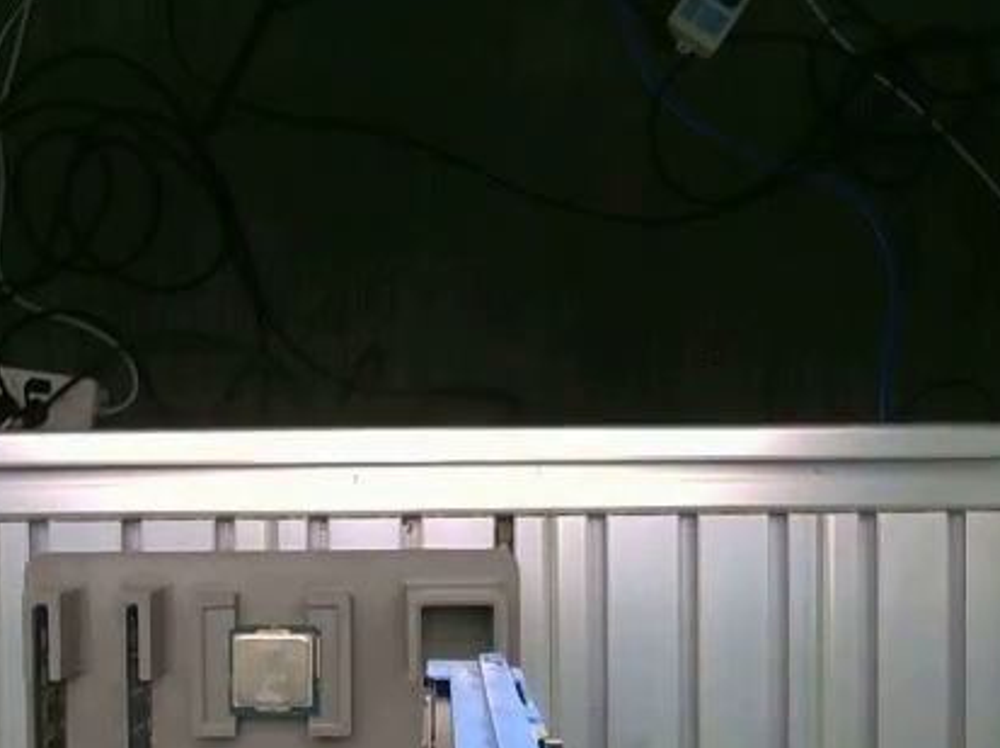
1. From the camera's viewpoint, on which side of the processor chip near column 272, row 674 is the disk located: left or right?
right
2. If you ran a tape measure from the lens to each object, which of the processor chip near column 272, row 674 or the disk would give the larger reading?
the processor chip
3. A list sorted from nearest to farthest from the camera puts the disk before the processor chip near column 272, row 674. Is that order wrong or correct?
correct
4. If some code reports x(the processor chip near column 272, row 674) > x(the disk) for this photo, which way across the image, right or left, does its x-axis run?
left
